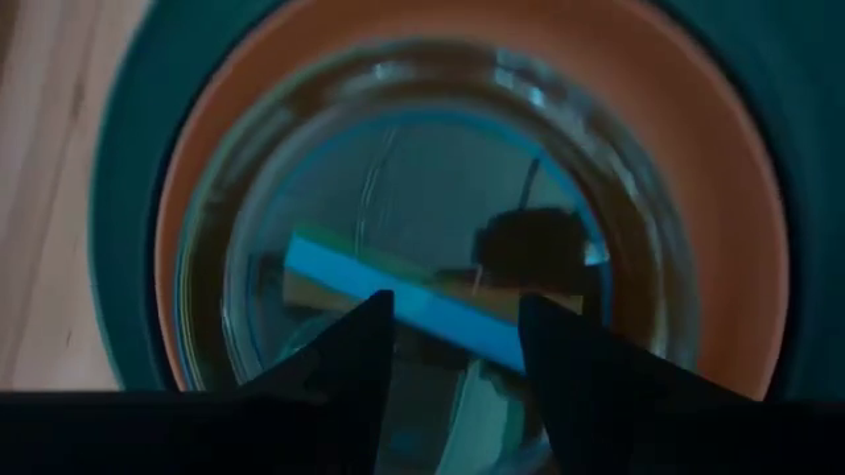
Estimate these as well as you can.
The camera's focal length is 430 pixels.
gripper tip distance to the brown plate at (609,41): 9.2 cm
